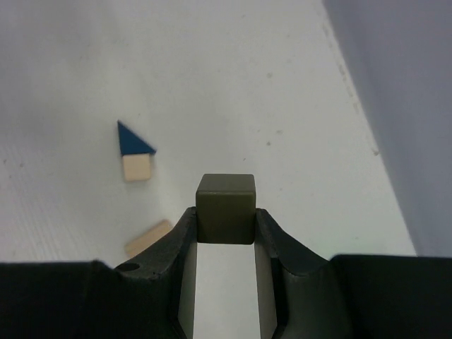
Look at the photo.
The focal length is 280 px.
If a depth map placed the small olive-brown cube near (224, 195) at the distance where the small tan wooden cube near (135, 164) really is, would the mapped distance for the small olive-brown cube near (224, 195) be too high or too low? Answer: too high
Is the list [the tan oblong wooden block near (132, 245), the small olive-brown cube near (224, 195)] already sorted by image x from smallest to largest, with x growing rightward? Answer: yes
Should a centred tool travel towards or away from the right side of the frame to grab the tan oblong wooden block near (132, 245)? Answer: away from
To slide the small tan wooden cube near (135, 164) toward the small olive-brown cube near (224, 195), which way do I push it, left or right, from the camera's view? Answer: right
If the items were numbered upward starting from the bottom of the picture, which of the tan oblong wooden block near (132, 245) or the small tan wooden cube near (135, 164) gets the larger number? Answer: the small tan wooden cube
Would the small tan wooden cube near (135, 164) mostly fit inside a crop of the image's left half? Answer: yes
